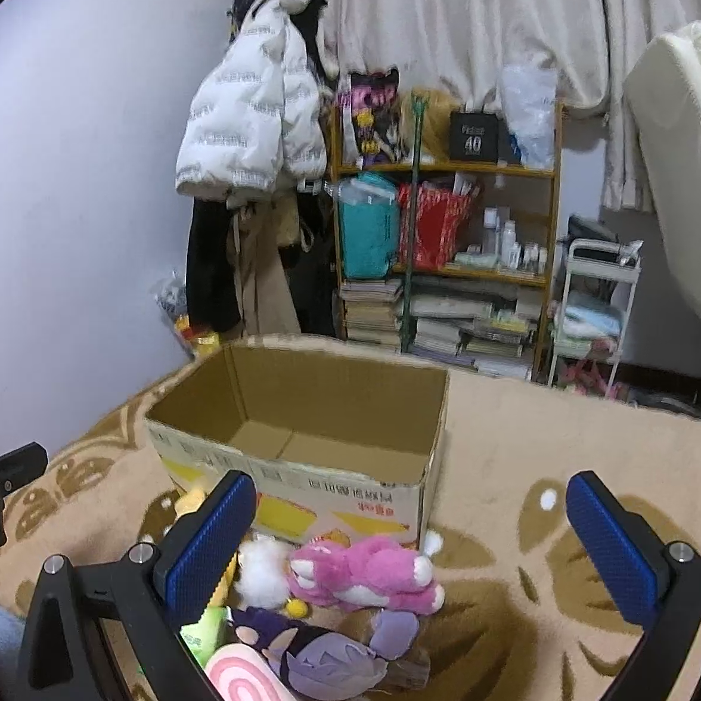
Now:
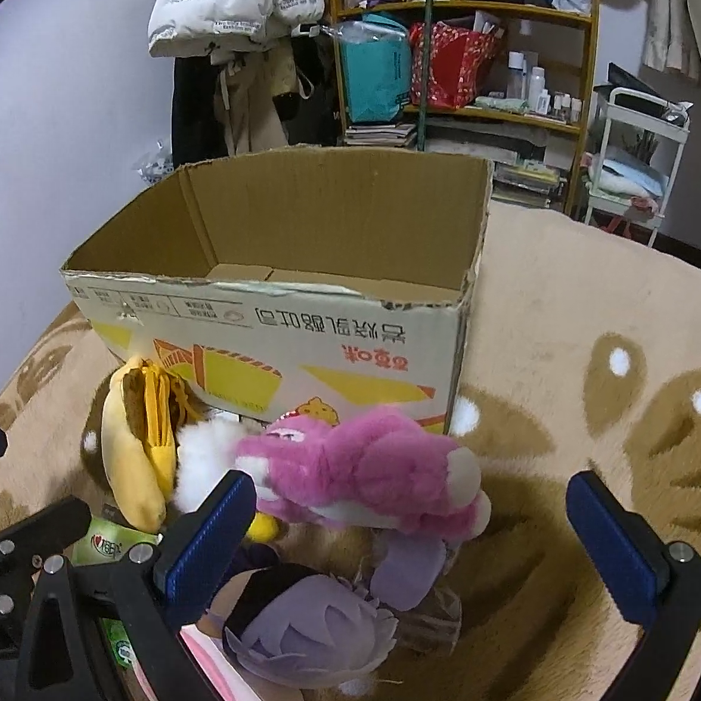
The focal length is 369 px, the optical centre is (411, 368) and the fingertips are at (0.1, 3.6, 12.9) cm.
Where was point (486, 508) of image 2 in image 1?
[442, 593]
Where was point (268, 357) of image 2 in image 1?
[310, 505]
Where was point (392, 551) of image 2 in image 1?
[384, 622]
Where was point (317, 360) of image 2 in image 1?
[341, 509]
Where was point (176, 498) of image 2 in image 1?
[239, 586]
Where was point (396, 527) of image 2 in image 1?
[386, 605]
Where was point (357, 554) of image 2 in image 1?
[360, 627]
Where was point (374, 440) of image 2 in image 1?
[375, 553]
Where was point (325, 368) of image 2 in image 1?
[345, 513]
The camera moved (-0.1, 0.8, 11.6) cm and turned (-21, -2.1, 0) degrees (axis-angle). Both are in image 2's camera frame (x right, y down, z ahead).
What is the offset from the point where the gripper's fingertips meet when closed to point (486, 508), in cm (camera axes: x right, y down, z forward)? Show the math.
Match in image 1: (442, 593)
Lens distortion: too large to triangulate
Estimated depth ≈ 14.3 cm
Right of the camera ≈ 3.1 cm
Down from the camera ≈ 5.8 cm
Offset = (right, down, depth) - fingertips = (3.1, 5.8, 14.3) - (0.1, 3.6, 12.9) = (3.0, 2.2, 1.4) cm
If I closed now, would that point be between the fingertips? no
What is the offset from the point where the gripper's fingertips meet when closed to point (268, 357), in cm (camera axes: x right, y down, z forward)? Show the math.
Match in image 1: (310, 505)
Lens distortion: small
With the camera's turn undone = (310, 505) rotated by (21, 2.1, 0) degrees = (330, 363)
Shift in x = 330 - 268 = 62 px
Pixels from centre = 330 - 411 = -81 px
Depth = (focal length · move right - pixels from centre · move ahead) / shift = (369 · (-0.1) - (-81) · 11.6) / 62 = (-36.9 - (-939.6)) / 62 = 902.7 / 62 = 14.6 cm
Right of the camera ≈ -6.0 cm
Down from the camera ≈ -0.4 cm
Offset = (right, down, depth) - fingertips = (-6.0, -0.4, 14.6) - (0.1, 3.6, 12.9) = (-6.1, -4.0, 1.7) cm
If I closed now, would that point be between the fingertips? no
